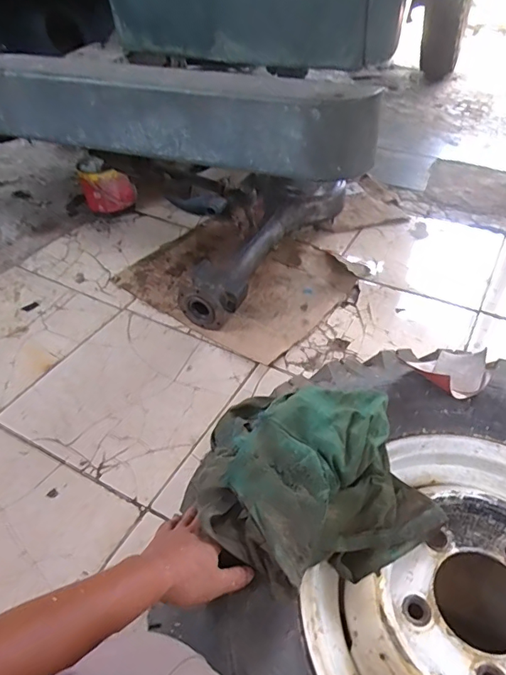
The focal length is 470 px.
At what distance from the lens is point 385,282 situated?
1.268 m

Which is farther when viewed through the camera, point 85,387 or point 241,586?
point 85,387

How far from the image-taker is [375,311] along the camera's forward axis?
117.2 cm

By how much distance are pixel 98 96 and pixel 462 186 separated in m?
1.343

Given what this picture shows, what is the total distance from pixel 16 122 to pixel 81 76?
0.160m

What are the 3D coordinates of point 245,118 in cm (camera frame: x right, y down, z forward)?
(-0.9, -27.7, 59.9)

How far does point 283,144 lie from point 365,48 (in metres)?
0.157

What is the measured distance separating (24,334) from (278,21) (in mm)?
880

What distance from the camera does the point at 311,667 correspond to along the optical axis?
48.5 centimetres

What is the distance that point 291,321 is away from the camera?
1.141 m

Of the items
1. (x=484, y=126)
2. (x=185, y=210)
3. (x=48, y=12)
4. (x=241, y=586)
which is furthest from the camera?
(x=484, y=126)

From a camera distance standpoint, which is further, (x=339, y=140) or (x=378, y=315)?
(x=378, y=315)

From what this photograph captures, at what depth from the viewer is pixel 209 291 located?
3.571ft

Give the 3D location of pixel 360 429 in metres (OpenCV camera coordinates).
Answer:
(0.143, 0.121, 0.611)

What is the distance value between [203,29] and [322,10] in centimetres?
17.3

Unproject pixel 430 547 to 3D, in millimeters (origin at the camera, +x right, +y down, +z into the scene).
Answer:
(233, 275, 599)

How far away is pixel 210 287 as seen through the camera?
109.5 centimetres

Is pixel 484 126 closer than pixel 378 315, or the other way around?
pixel 378 315

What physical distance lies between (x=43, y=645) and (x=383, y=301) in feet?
3.437

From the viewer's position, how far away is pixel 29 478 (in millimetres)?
858

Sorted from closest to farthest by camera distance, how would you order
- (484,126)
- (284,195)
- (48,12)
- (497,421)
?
(497,421), (48,12), (284,195), (484,126)

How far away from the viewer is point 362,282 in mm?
1263

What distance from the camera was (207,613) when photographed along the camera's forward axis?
1.646ft
